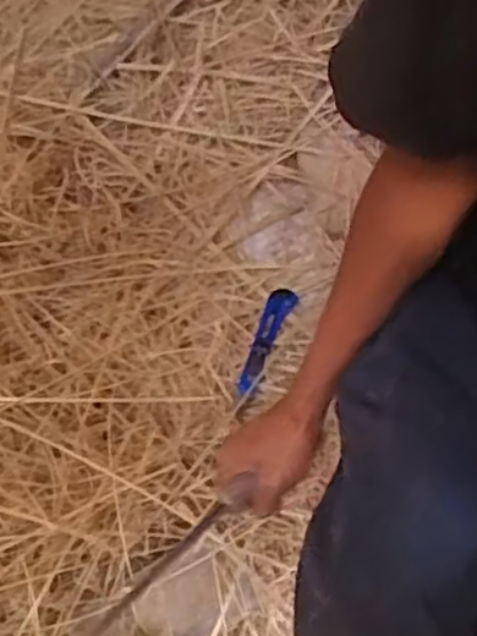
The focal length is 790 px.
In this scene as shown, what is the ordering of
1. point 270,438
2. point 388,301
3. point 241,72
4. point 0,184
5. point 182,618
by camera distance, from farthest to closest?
point 241,72 → point 0,184 → point 182,618 → point 270,438 → point 388,301

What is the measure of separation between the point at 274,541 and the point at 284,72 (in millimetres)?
599

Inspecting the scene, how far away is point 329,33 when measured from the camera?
1.07m

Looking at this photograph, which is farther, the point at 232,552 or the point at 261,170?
the point at 261,170

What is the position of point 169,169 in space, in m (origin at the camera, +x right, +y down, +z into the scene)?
(-0.089, -0.193, 1.030)

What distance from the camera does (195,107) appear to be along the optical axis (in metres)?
1.05

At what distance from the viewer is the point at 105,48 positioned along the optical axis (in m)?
1.09

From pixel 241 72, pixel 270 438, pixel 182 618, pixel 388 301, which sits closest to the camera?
pixel 388 301

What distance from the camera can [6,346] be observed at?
35.76 inches

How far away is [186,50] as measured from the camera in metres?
1.09

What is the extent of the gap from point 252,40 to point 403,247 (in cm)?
61.7

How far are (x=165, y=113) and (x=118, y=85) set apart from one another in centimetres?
7.6

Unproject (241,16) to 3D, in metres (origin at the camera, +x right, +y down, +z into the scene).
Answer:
(0.005, -0.417, 1.100)

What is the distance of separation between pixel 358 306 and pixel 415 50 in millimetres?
251

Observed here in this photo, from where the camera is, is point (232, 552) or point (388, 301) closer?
point (388, 301)

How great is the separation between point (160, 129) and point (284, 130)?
0.16 metres

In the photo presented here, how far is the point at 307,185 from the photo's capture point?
1.01 metres

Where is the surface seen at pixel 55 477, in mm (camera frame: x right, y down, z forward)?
(-194, 170, 840)

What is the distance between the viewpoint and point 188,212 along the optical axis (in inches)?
39.54

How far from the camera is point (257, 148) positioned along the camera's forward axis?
1.03 metres

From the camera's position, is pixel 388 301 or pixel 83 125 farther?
pixel 83 125

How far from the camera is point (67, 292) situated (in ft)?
3.02

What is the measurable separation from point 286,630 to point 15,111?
699 millimetres
